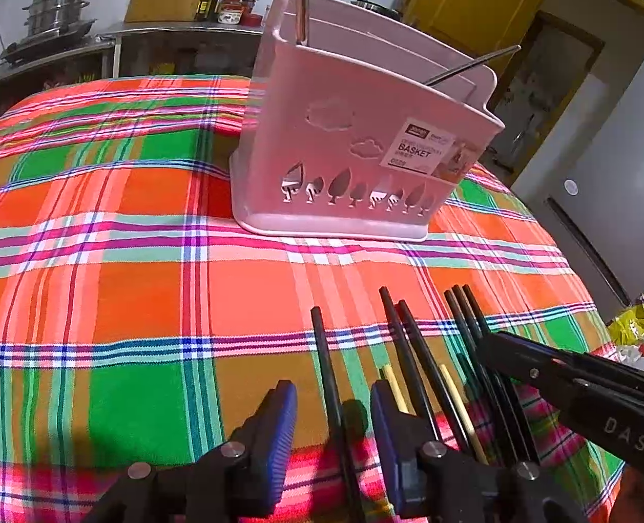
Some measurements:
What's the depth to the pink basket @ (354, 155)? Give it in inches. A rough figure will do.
approximately 6 inches
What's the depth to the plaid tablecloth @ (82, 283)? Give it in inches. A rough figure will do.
approximately 5 inches
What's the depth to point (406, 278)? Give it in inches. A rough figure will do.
approximately 8 inches
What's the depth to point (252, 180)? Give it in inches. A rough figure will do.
approximately 7 inches
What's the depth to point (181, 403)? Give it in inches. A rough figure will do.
approximately 4 inches
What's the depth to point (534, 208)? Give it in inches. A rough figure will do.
approximately 96 inches
